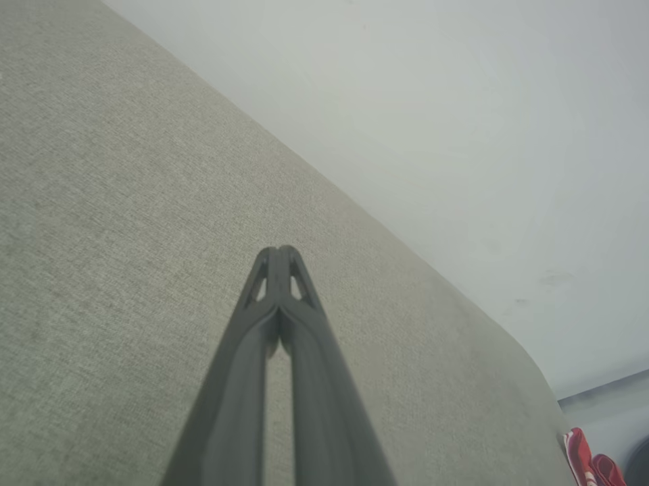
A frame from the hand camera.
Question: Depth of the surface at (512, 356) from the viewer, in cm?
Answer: approx. 55.6 cm

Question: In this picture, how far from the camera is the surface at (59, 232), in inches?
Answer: approx. 6.5 in

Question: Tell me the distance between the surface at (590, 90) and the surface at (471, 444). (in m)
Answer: approx. 0.608 m

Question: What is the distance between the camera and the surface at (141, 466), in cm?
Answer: approx. 14.4 cm

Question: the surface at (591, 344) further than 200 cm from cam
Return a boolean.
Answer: false

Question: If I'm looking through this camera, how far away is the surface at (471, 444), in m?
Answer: approx. 0.322 m

